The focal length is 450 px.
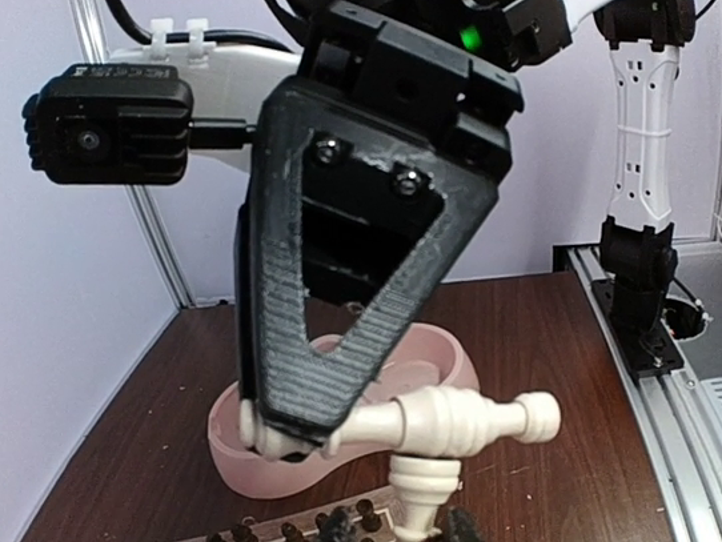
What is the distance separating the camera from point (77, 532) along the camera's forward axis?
39.0cm

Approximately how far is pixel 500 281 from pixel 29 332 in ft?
2.280

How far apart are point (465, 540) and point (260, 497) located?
1.289 ft

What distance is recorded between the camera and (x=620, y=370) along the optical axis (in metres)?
0.437

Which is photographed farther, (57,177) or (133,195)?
(133,195)

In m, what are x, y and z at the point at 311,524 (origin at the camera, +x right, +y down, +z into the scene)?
(-0.046, 0.216, 0.342)

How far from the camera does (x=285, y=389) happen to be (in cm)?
8.1

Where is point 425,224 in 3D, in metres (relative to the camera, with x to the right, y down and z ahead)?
(0.017, -0.012, 0.115)

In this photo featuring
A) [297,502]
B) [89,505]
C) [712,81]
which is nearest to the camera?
[297,502]

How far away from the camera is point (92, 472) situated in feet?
1.550

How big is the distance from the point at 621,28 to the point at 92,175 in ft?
1.432

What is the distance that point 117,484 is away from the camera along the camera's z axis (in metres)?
0.449

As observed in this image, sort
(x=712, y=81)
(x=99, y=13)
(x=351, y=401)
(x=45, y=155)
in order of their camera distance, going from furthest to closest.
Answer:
1. (x=99, y=13)
2. (x=712, y=81)
3. (x=45, y=155)
4. (x=351, y=401)

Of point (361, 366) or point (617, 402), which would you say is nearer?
point (361, 366)

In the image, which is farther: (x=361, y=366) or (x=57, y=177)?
(x=57, y=177)

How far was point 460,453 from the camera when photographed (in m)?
0.094

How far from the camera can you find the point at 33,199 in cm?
54.4

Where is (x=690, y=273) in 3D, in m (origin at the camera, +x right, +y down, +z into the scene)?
(0.491, -0.002, 0.545)

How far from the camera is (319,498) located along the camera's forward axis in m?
0.392

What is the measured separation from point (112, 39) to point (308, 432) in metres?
0.844

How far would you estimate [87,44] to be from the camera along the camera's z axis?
2.071 feet

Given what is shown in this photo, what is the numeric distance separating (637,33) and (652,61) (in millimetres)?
30

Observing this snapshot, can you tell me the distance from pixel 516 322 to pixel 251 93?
0.503m
